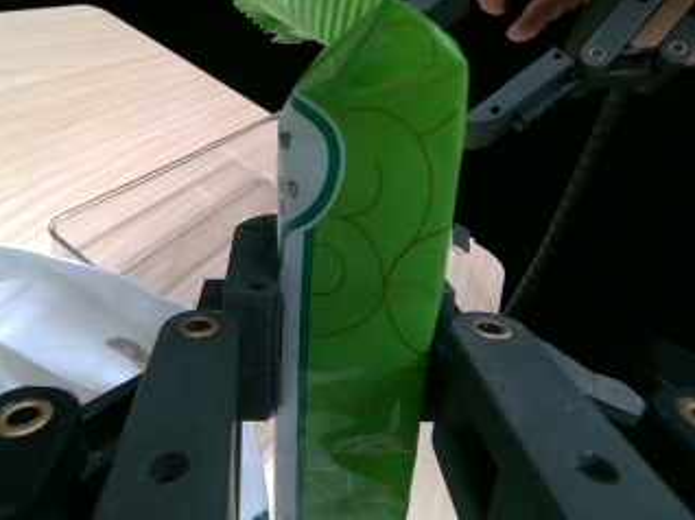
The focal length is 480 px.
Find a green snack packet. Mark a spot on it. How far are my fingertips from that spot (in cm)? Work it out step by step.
Where the fingertips would meet: pixel (328, 266), depth ≈ 11.2 cm
Green snack packet: pixel (374, 110), depth ≈ 6.8 cm
Ahead = object depth − fingertip depth = 6.8 − 11.2 = -4.4 cm
Right of the fingertips ≈ 0.3 cm
Down from the fingertips ≈ -2.3 cm
Straight-line distance = √(ahead² + right² + down²) = √((-4.4)² + 0.3² + (-2.3)²) = 5.0 cm
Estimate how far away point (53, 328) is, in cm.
20.1
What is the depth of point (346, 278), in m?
0.077
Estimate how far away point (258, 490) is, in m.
0.162
